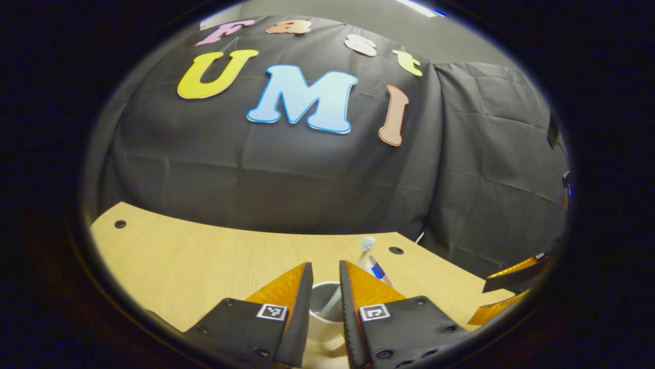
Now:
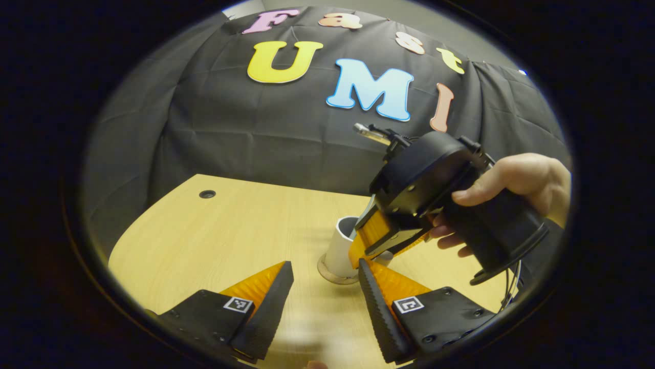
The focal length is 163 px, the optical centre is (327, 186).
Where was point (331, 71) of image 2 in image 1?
[261, 80]
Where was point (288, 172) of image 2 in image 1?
[203, 206]
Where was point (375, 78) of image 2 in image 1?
[309, 83]
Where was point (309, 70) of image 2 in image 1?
[237, 81]
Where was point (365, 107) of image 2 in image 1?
[293, 120]
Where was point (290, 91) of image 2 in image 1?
[213, 106]
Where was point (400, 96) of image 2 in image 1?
[339, 103]
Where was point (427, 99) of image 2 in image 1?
[374, 104]
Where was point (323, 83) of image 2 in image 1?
[249, 94]
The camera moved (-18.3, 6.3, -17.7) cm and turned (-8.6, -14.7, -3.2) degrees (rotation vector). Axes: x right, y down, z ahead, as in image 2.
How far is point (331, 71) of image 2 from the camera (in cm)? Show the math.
Match in image 1: (261, 80)
Lens distortion: too large to triangulate
Depth ~ 72.5 cm
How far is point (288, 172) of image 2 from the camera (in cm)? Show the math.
Match in image 1: (203, 206)
Lens distortion: too large to triangulate
Depth ~ 90.9 cm
